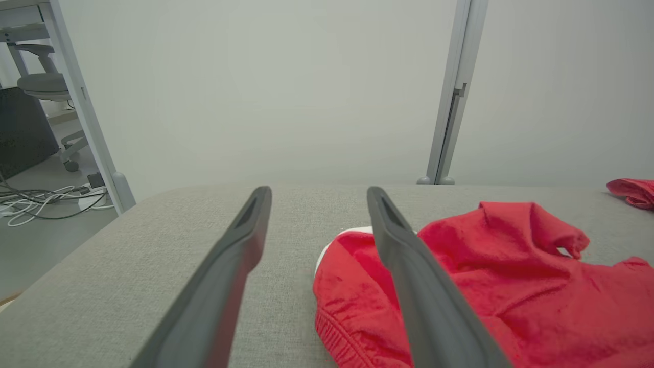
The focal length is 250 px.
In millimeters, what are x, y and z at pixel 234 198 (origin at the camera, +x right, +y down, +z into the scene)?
(-154, 35, 421)

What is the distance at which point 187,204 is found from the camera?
1.351ft

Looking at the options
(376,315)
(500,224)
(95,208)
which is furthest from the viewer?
(95,208)

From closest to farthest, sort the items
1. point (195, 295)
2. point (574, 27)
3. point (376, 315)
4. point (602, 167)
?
point (195, 295) → point (376, 315) → point (574, 27) → point (602, 167)

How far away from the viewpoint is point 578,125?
2.131 ft

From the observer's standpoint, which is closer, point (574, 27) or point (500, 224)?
point (500, 224)

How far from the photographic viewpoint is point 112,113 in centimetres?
72.8

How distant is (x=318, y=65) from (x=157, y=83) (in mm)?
447

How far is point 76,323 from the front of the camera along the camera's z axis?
21.5 centimetres

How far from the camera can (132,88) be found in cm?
68.9

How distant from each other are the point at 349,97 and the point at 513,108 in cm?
43.3

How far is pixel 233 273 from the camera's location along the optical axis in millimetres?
68

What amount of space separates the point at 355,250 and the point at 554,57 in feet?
2.357

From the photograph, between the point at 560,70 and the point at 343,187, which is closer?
the point at 343,187

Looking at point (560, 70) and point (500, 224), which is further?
point (560, 70)

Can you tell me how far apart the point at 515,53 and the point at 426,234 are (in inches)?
23.82

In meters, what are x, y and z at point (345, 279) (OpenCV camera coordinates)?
(0.016, 0.085, 0.209)

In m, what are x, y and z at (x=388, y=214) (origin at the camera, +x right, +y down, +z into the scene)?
(0.022, 0.013, 0.087)

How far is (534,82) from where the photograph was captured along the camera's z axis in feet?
2.002

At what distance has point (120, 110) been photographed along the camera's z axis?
72.0cm

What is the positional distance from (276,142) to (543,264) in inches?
25.47

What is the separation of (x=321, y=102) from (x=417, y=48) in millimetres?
269

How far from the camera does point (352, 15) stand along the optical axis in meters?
0.573
